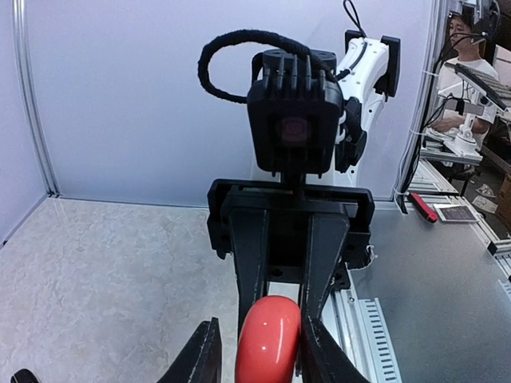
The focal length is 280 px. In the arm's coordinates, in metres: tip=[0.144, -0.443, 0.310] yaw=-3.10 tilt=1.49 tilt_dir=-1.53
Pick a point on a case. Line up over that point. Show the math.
Case: pixel (267, 339)
Going straight down, the gripper lands at: (259, 331)
Gap right in the image: about 0.003 m
Gap up in the image: about -0.008 m
Image right, in the arm's axes = (cos(yaw), sin(yaw)) = (cos(-3.10), sin(-3.10)) = (-0.999, -0.042)
Image up, in the arm's axes = (-sin(yaw), cos(yaw)) = (0.042, -0.999)
Move = gap right * image right + gap up * image up = 0.003 * (-0.999, -0.042) + (-0.008) * (0.042, -0.999) = (-0.003, 0.008) m
Target = tip + move = (0.144, -0.443) + (-0.003, 0.008) = (0.141, -0.435) m
Distance to move = sqrt((-0.003)^2 + 0.008^2) = 0.009 m
Lined up before moving (within 0.02 m)? 0.009 < 0.02, so yes
